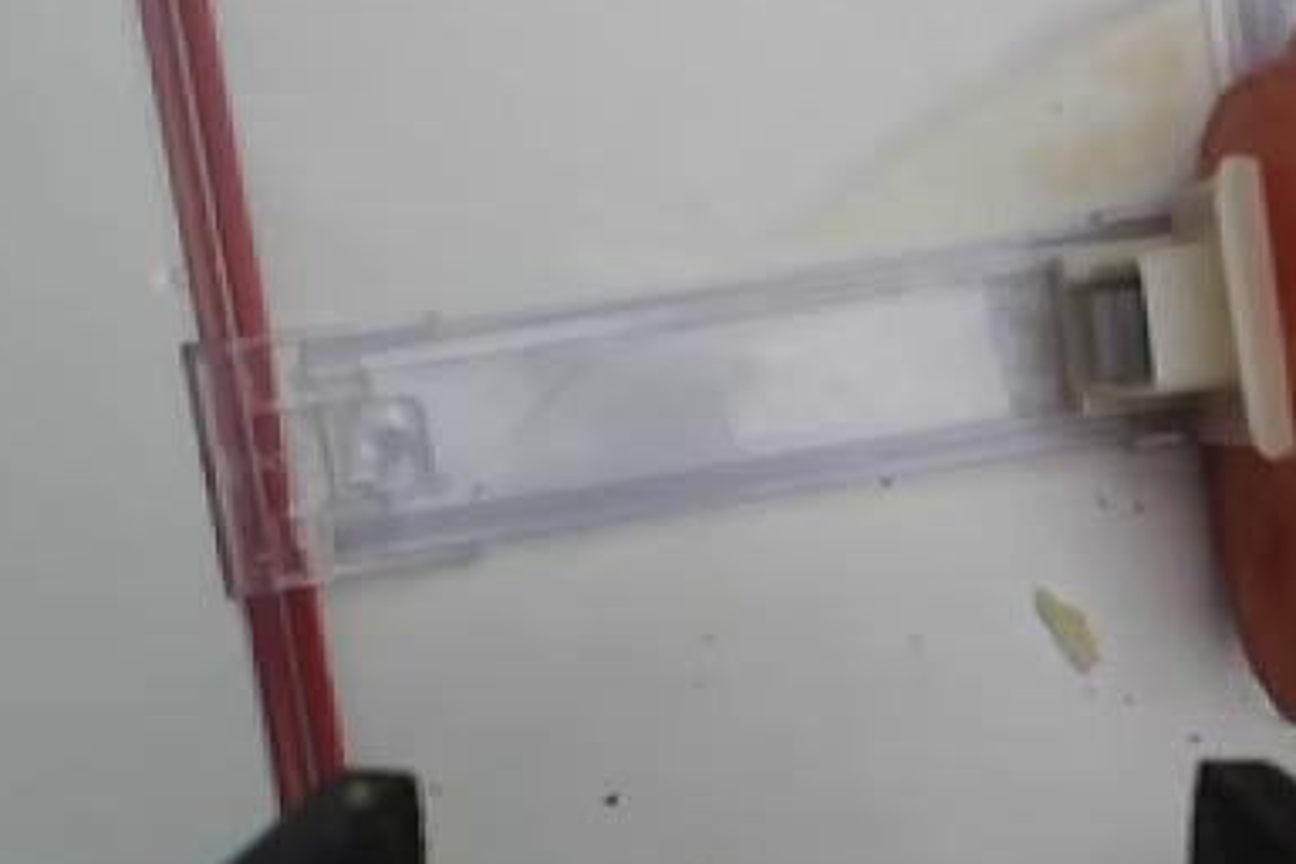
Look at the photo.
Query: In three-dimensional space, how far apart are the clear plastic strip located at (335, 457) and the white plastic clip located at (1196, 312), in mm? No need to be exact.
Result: 131 millimetres
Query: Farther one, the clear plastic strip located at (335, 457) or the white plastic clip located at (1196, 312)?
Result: The clear plastic strip
